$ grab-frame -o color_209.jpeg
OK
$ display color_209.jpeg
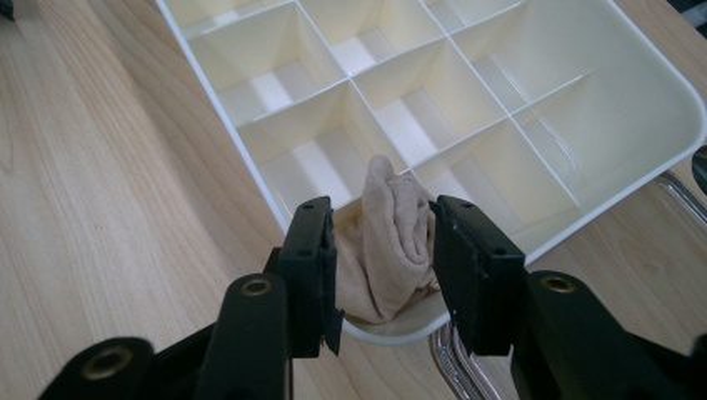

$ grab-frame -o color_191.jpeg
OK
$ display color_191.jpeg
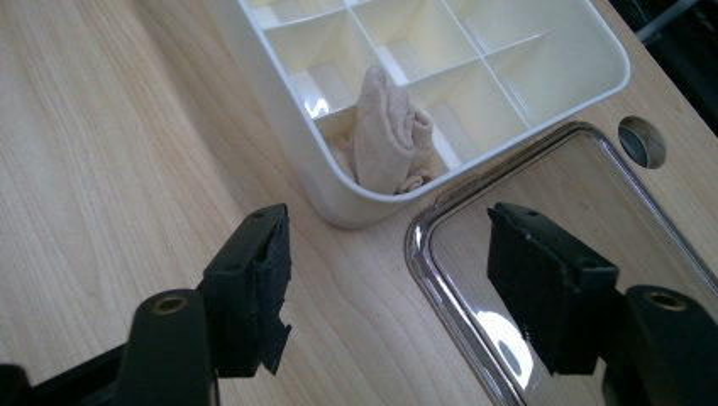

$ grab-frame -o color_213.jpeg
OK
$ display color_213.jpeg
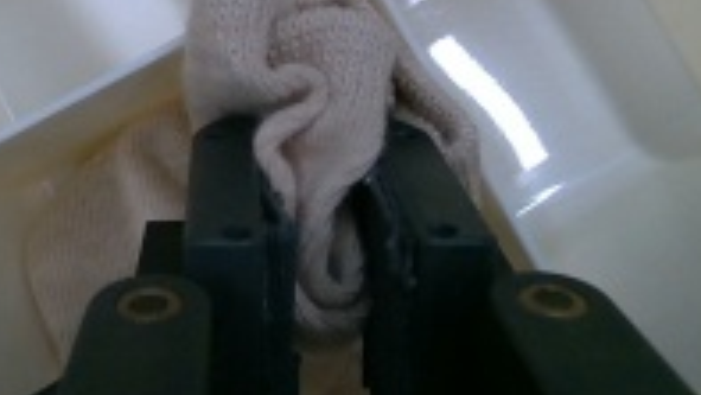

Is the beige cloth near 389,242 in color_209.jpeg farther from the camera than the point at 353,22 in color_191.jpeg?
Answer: No
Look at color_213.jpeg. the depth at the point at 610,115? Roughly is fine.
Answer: 6 inches
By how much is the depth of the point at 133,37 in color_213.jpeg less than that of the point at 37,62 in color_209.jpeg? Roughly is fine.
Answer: 3 inches
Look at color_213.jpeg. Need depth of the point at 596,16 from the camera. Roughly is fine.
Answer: 6 inches
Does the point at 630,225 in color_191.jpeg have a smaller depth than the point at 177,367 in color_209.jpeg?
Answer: No
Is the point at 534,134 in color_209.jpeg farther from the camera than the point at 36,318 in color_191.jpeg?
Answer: Yes
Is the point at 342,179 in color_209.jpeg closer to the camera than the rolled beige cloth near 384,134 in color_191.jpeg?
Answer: No
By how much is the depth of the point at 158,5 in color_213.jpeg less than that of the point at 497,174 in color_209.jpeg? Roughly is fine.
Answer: 3 inches
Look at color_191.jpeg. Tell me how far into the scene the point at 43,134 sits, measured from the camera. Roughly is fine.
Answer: 8 inches
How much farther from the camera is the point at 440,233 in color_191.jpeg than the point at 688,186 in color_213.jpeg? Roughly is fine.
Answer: 3 inches
